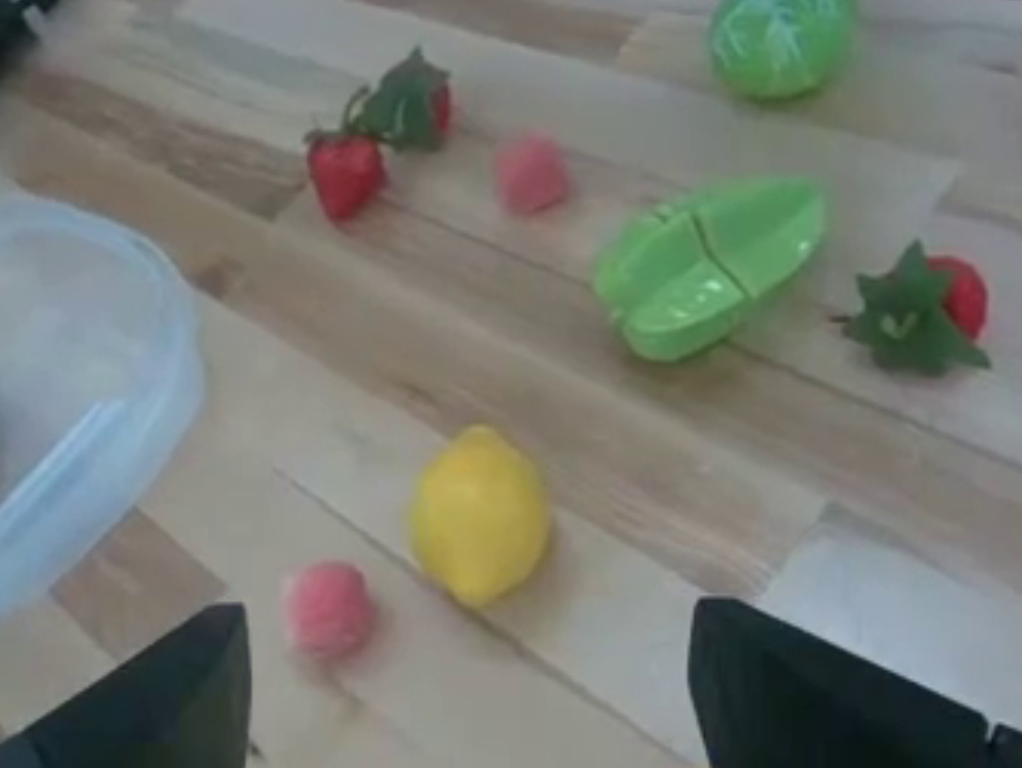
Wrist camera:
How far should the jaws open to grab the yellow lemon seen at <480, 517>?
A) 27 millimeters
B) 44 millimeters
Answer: B
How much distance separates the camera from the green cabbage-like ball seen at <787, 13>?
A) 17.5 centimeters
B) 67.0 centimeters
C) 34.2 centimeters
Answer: C
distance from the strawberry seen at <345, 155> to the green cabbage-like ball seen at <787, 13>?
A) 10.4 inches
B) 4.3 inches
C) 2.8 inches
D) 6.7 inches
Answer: D
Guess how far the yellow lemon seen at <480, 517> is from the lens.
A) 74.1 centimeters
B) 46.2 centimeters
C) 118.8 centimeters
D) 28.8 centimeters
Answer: D
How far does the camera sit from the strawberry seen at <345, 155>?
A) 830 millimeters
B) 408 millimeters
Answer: B
